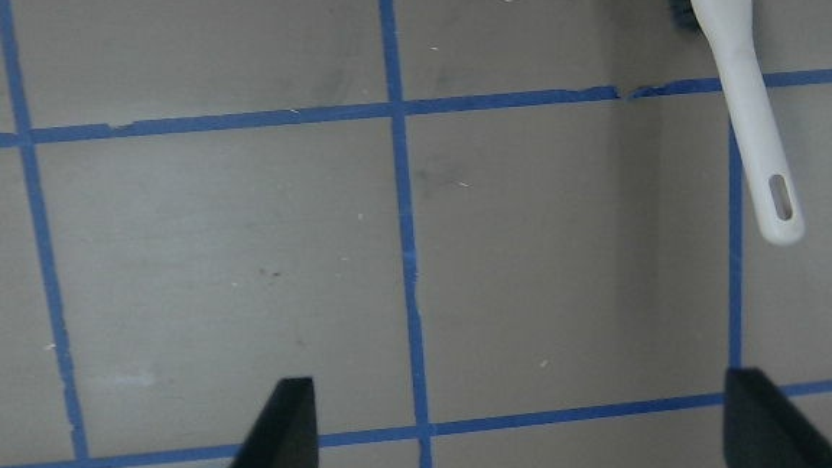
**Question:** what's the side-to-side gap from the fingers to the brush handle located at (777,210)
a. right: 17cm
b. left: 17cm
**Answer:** a

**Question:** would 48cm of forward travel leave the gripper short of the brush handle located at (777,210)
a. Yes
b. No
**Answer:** b

